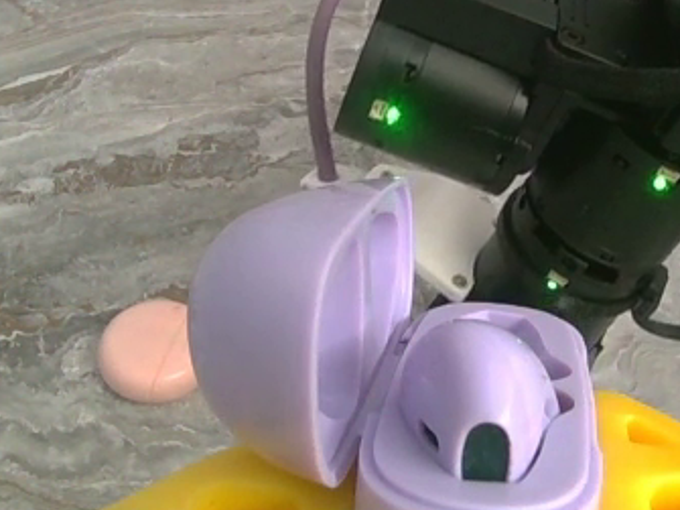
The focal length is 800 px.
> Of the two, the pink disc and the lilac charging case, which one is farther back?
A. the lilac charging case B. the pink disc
B. the pink disc
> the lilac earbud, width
0.013m
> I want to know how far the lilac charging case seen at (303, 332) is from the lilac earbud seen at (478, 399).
0.014m
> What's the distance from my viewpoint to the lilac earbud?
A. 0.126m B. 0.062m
B. 0.062m
